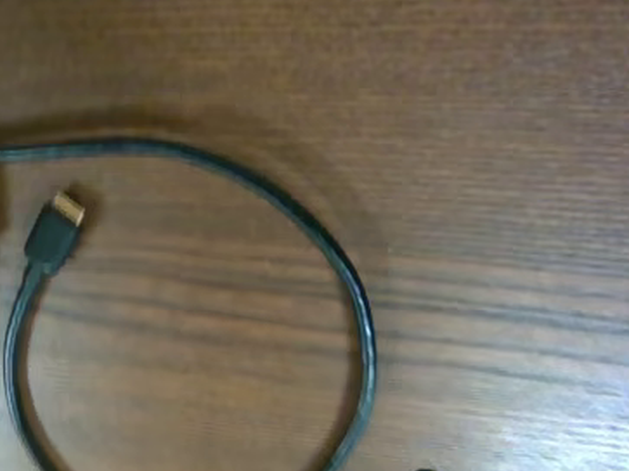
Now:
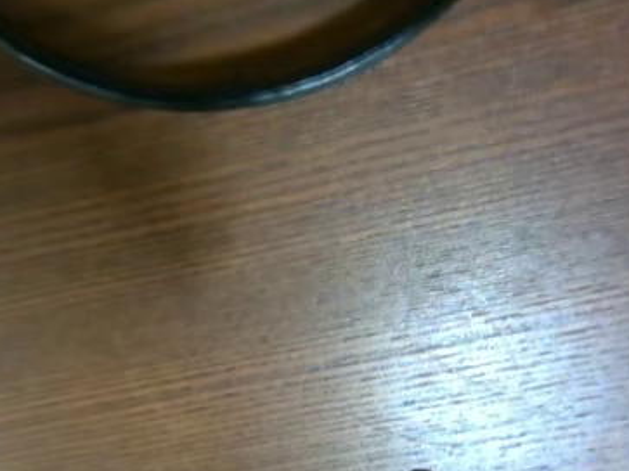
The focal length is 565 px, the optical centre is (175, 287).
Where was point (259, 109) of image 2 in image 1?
out of view
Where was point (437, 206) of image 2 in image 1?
out of view
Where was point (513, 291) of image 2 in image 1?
out of view
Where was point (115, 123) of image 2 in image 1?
out of view
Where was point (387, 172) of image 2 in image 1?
out of view
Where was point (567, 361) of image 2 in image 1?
out of view
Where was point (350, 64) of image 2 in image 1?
out of view
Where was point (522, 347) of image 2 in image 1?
out of view
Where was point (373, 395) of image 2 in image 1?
out of view
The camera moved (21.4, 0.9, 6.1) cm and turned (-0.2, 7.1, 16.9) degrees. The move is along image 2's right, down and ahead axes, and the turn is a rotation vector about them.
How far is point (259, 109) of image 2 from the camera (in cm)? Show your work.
Match in image 1: out of view, so can't triangulate
Depth ≈ 12.2 cm
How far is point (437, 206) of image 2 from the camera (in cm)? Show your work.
Match in image 1: out of view, so can't triangulate
Depth ≈ 13.0 cm
